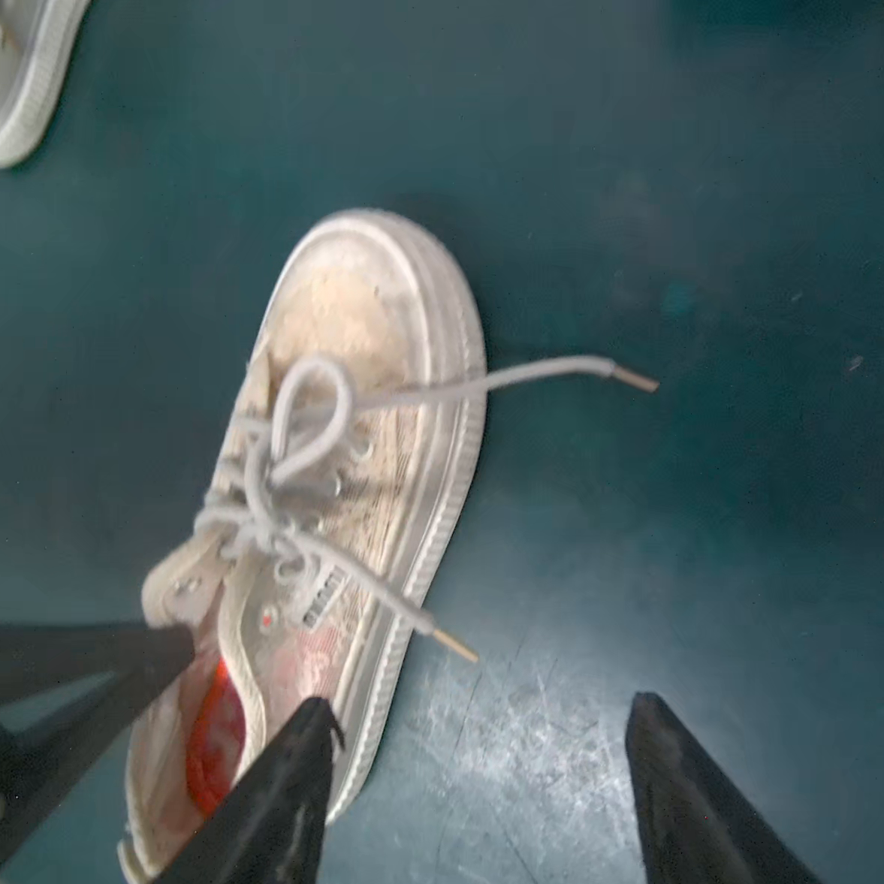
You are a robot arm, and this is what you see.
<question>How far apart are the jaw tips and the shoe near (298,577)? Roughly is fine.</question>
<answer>Looks like 110 millimetres.</answer>
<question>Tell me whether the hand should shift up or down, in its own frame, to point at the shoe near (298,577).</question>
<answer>Go down.</answer>
